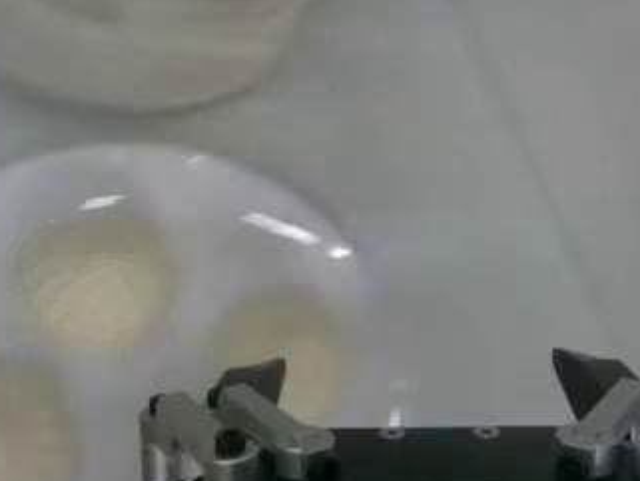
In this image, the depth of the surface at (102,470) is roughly 37.0 cm.
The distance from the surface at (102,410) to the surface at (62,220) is 11.1 cm.
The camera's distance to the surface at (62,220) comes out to 40.1 cm.
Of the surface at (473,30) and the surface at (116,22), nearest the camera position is the surface at (116,22).
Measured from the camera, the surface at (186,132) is 47.5 cm away.
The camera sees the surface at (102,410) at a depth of 38.0 cm.
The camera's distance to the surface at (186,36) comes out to 34.3 cm.
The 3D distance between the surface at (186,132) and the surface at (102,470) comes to 22.6 cm.
